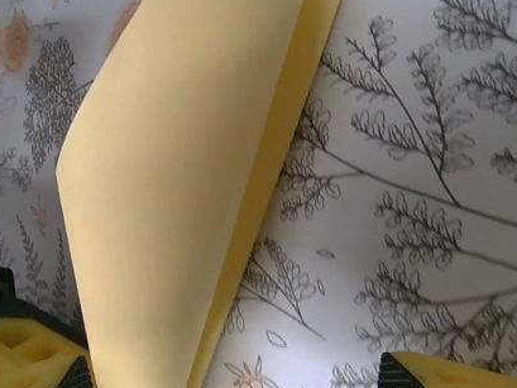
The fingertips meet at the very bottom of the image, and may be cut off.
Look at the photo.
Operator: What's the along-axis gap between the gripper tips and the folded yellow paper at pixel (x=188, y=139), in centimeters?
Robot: Estimated 3.3 cm.
